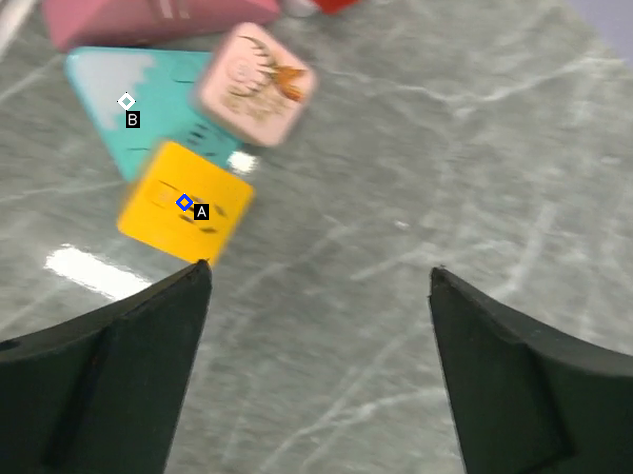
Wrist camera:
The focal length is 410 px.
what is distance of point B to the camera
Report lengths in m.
0.264 meters
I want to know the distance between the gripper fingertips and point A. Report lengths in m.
0.124 meters
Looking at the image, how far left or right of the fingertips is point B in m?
Left: 0.131 meters
